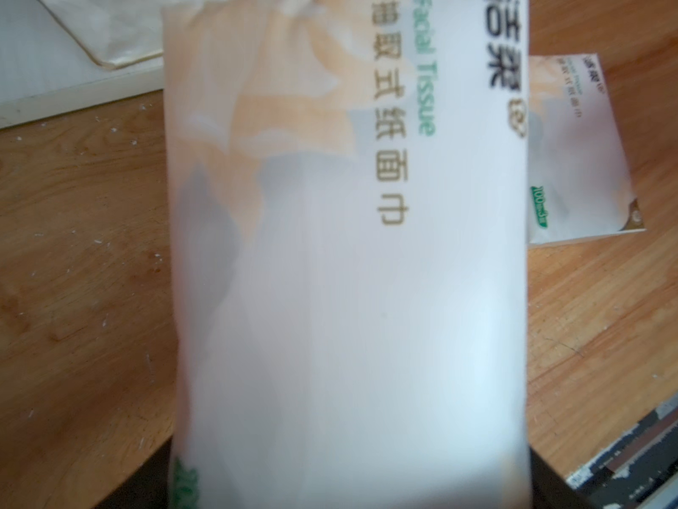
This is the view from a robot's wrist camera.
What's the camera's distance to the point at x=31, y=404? 18.8 centimetres
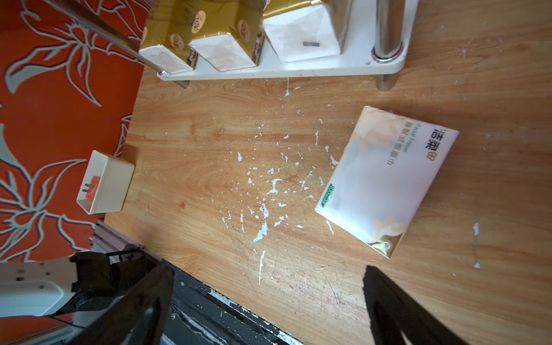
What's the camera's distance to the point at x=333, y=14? 19.9 centimetres
